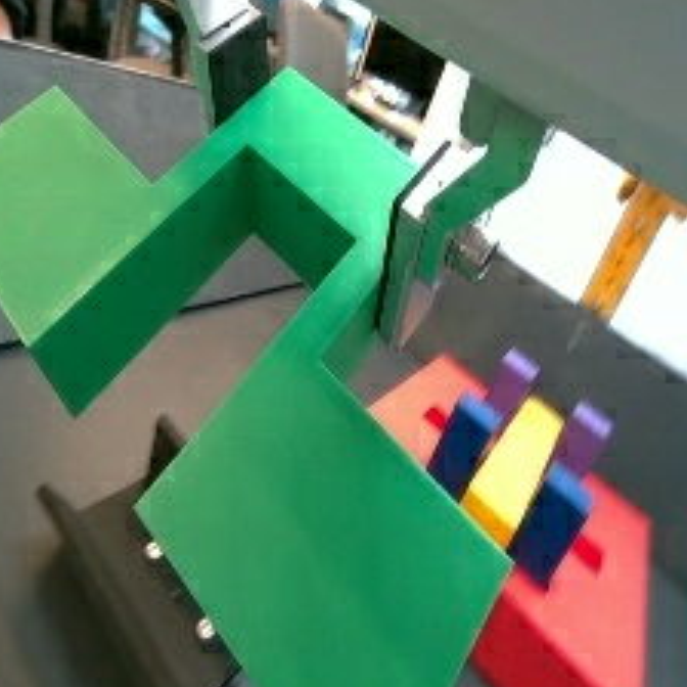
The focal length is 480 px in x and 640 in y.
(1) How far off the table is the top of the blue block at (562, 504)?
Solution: 11.1 cm.
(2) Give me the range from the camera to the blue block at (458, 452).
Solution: 35.9 cm.
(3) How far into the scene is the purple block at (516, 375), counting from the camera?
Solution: 45.4 cm.
